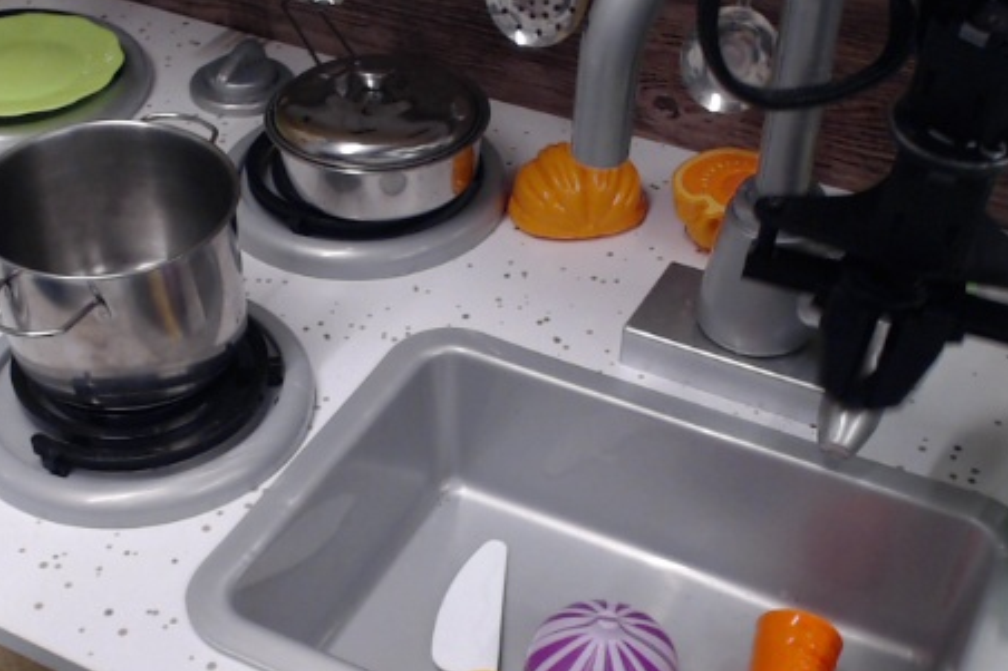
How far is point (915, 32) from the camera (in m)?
0.383
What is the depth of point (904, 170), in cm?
39.8
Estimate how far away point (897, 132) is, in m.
0.391
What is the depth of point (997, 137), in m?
0.378
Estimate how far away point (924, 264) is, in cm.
41.9
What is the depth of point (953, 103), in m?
0.379
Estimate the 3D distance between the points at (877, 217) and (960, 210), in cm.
3.5
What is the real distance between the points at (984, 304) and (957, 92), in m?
0.083
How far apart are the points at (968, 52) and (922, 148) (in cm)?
2.8
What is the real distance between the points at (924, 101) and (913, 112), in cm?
0.5
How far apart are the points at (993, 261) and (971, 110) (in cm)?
6.1
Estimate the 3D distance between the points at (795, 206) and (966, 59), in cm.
7.9
